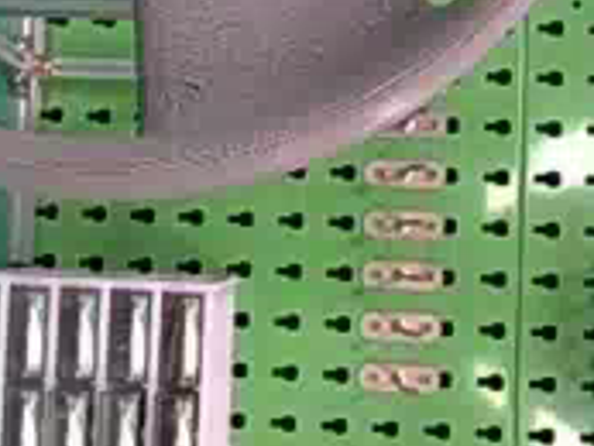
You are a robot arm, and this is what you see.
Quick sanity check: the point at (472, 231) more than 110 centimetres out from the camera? no
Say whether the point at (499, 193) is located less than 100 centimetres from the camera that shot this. yes
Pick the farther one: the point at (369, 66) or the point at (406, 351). the point at (406, 351)
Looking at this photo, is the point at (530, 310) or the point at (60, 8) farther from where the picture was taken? the point at (530, 310)
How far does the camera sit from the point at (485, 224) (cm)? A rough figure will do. 72 centimetres
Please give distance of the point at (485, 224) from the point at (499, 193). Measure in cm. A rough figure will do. 3 centimetres
